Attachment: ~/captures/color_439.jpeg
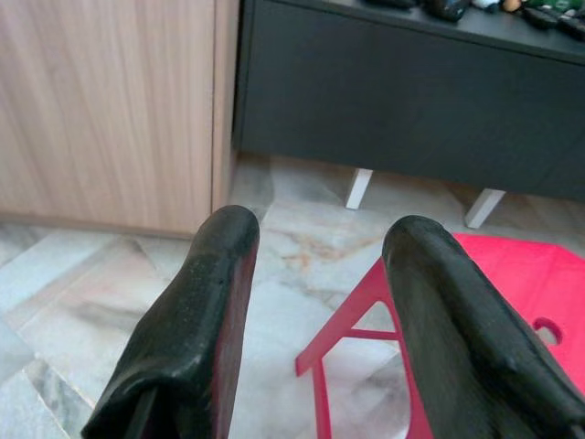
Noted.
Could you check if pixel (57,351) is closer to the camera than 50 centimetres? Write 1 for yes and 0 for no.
0
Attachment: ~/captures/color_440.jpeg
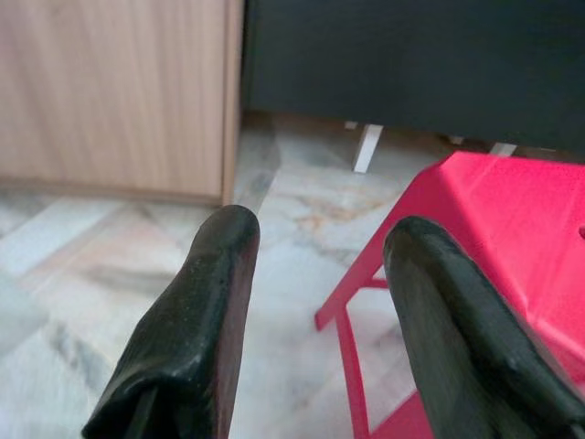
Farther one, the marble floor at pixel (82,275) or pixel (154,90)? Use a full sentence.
Given the marble floor at pixel (82,275) and pixel (154,90), the farther one from the lens is the marble floor at pixel (82,275).
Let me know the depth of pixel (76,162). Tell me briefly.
The camera sees pixel (76,162) at a depth of 72.5 centimetres.
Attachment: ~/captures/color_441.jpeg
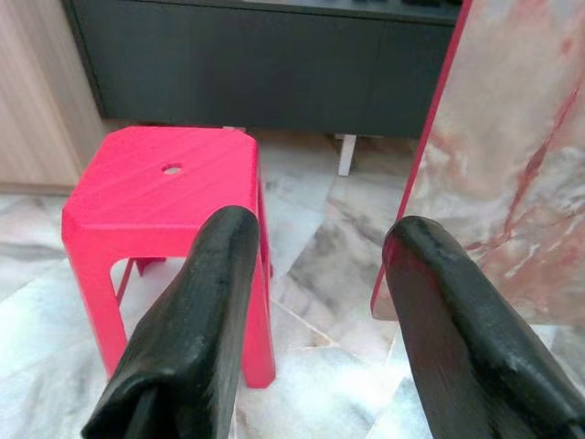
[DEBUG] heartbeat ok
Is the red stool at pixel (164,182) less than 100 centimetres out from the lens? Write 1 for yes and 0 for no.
1
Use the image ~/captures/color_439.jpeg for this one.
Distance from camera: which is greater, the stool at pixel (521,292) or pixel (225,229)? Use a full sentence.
Between the stool at pixel (521,292) and pixel (225,229), the object deeper in the scene is the stool at pixel (521,292).
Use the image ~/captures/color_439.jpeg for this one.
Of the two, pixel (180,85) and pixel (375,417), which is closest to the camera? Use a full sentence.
Between pixel (375,417) and pixel (180,85), the nearer to the camera turns out to be pixel (180,85).
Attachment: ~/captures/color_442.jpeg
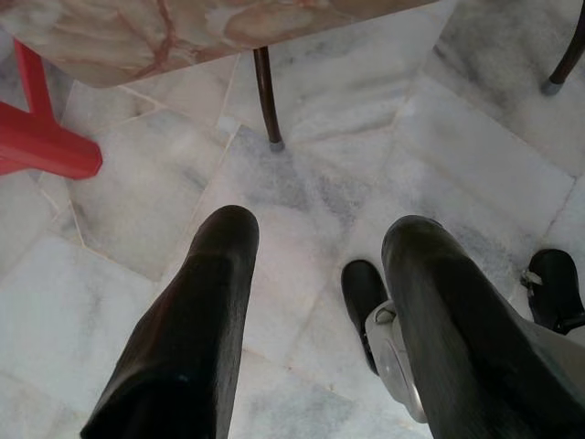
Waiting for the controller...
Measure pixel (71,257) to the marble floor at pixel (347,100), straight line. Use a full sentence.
In the real scene, pixel (71,257) and the marble floor at pixel (347,100) are separated by 59.3 centimetres, point to point.
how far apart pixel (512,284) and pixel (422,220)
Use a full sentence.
Measured in 3D, the distance from pixel (512,284) to pixel (422,220) is 62.6 centimetres.
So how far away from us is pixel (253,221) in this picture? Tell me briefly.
Pixel (253,221) sits 10.5 centimetres from the camera.
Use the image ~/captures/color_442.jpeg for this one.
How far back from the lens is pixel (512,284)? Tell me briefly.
Pixel (512,284) has a depth from the camera of 61.8 centimetres.
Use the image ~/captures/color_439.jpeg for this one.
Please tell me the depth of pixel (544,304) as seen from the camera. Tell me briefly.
In camera coordinates, pixel (544,304) has a depth of 38.1 centimetres.
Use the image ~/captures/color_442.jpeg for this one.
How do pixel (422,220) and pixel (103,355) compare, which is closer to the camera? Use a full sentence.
Between pixel (422,220) and pixel (103,355), the one closer to the camera is pixel (422,220).
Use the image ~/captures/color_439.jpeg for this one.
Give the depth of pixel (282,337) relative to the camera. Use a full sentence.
As far as I can tell, pixel (282,337) is 77.1 centimetres from the camera.
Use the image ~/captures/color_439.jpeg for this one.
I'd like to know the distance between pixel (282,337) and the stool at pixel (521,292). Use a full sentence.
Between pixel (282,337) and the stool at pixel (521,292), the distance is 49.4 centimetres.
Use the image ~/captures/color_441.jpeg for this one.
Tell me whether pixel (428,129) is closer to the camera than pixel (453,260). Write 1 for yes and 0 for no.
0
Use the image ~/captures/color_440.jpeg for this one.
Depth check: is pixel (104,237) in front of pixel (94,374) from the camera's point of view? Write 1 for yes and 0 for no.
0
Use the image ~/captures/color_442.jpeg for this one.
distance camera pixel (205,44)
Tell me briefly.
The distance from the camera to pixel (205,44) is 40.2 centimetres.
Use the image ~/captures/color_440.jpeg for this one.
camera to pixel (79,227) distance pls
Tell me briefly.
Measured from the camera, pixel (79,227) is 79.7 centimetres away.
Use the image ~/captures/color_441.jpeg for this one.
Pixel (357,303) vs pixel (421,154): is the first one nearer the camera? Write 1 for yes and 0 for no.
0
